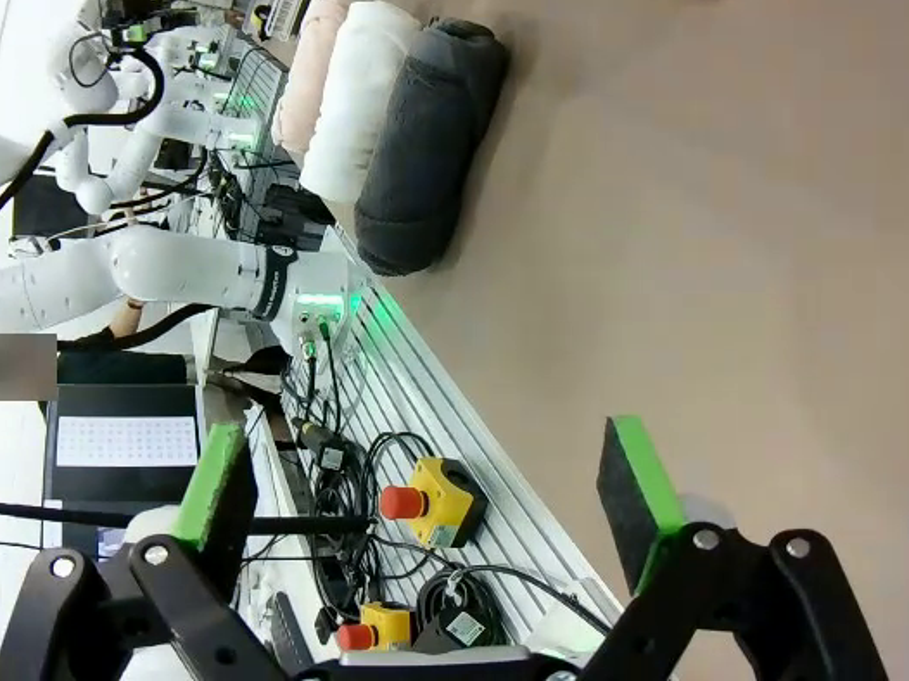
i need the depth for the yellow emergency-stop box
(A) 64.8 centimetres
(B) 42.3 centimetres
A
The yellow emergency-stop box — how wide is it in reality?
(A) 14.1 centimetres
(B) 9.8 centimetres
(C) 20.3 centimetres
B
